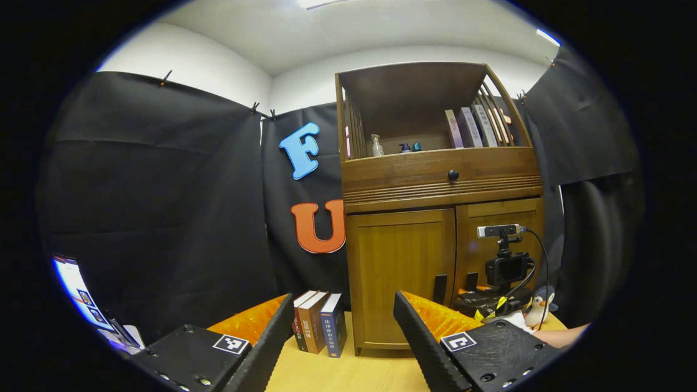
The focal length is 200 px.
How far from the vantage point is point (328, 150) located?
39.24 inches

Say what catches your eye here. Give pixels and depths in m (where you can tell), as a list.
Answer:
- shoe cabinet [437, 231]: 0.418 m
- table [350, 380]

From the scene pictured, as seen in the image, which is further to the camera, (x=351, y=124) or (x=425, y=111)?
(x=425, y=111)

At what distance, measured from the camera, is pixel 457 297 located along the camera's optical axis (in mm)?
386

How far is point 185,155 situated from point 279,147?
1.788 feet

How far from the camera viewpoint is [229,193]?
81.4cm

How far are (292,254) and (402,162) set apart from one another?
0.801m

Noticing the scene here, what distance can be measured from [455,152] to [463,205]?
0.145 m

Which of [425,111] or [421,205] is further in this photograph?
[425,111]

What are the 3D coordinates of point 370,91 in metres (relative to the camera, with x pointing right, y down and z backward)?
(0.085, -0.456, -0.666)

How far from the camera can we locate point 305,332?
478 millimetres

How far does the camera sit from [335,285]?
926 mm

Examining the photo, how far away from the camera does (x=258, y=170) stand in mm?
1000

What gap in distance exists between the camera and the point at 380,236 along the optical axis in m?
0.454

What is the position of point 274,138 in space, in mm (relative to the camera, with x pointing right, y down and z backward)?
(-433, -389, -1069)

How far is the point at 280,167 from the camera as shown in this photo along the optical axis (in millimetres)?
1035

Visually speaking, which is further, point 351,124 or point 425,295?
point 351,124

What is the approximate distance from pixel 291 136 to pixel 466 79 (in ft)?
3.035
